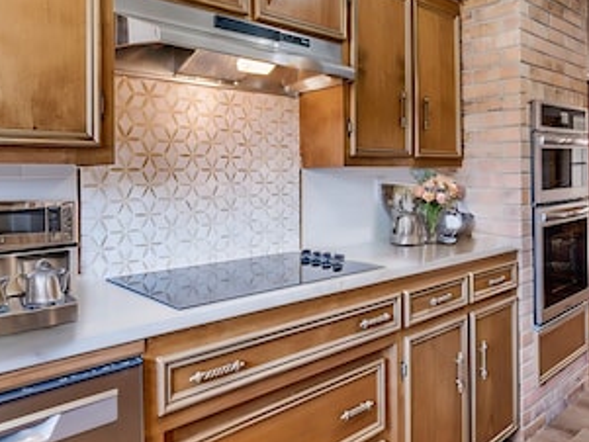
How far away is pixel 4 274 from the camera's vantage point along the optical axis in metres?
1.50

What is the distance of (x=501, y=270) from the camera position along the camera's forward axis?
2.37m

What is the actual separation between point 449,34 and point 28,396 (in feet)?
7.69

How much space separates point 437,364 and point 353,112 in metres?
1.11

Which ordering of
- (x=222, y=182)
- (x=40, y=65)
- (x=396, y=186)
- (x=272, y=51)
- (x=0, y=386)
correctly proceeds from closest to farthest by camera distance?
(x=0, y=386) < (x=40, y=65) < (x=272, y=51) < (x=222, y=182) < (x=396, y=186)

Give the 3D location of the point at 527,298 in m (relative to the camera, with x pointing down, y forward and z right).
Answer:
(0.39, 2.49, 1.20)

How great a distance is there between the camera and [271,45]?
1765mm

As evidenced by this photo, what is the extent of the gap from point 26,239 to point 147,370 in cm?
52

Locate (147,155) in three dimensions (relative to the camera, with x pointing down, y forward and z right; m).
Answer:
(-0.25, 1.96, -0.52)

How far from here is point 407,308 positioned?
1.95 m

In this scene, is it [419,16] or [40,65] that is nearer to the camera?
[40,65]

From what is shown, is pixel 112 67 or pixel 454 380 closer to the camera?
pixel 112 67

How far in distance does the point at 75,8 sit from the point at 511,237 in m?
2.09

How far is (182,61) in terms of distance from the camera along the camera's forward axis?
70.1 inches

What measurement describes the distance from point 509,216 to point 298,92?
122 cm

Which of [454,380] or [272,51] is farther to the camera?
[454,380]

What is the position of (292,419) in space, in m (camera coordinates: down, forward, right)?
(0.60, 1.65, 0.01)

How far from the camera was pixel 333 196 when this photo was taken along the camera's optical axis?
256cm

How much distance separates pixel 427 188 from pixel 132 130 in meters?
1.37

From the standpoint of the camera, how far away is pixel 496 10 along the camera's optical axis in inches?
96.0

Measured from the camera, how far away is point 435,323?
207 centimetres

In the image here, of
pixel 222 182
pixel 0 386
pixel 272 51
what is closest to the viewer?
pixel 0 386

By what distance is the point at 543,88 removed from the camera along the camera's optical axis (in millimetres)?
2524
